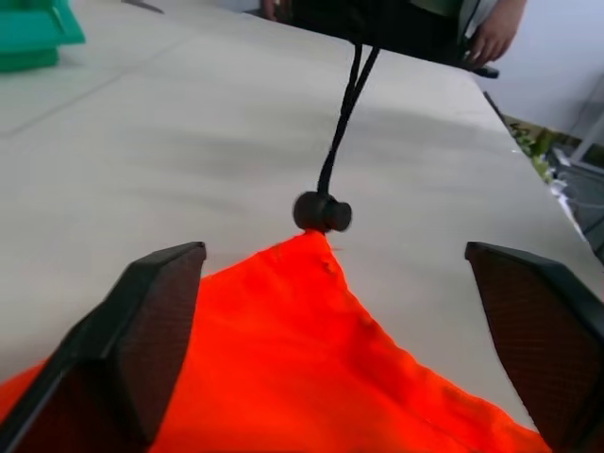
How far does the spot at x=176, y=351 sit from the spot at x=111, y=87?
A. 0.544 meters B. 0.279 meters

B

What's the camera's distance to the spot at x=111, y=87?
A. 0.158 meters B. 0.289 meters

B

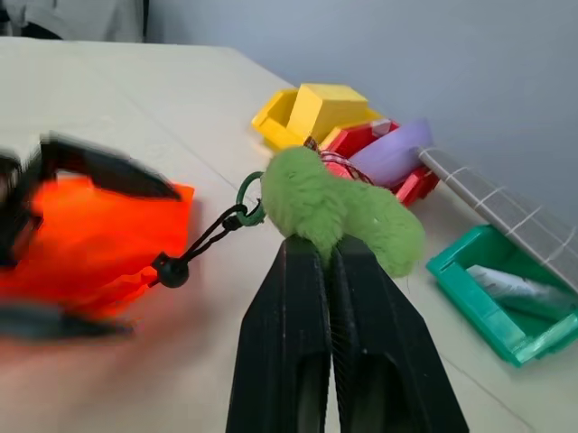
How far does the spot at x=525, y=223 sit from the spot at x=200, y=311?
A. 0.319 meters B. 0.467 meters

A

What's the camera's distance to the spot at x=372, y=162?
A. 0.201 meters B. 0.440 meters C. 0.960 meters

B

